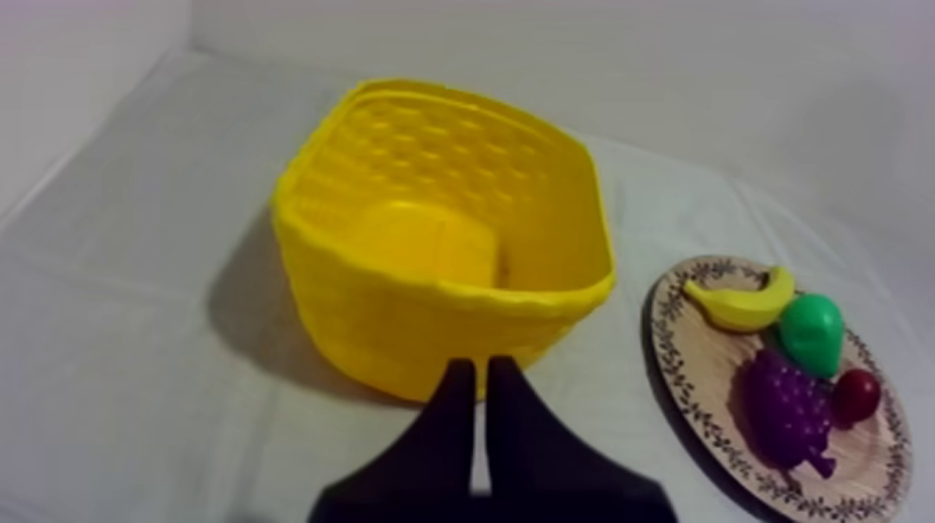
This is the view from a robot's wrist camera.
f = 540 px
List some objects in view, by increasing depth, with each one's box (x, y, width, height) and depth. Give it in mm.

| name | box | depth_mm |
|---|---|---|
| purple toy grapes | [744, 348, 91, 130] | 331 |
| red toy fruit | [832, 369, 49, 55] | 379 |
| round patterned plate | [648, 256, 263, 267] | 411 |
| green toy fruit | [779, 293, 66, 85] | 417 |
| yellow toy banana | [685, 267, 109, 65] | 444 |
| yellow plastic basket | [273, 81, 341, 320] | 455 |

